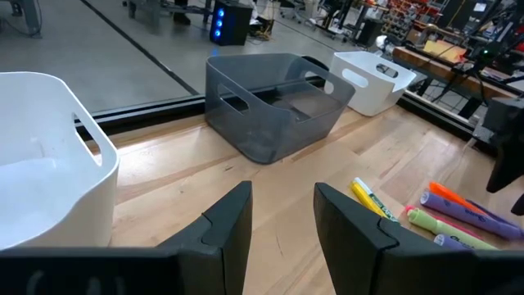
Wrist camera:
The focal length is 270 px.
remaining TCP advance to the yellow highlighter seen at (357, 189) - 194 millimeters.
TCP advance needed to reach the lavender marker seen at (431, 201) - 200 millimeters.
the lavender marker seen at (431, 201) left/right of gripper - Right.
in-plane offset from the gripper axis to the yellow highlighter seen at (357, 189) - 105 millimeters to the right; 103 millimeters down.
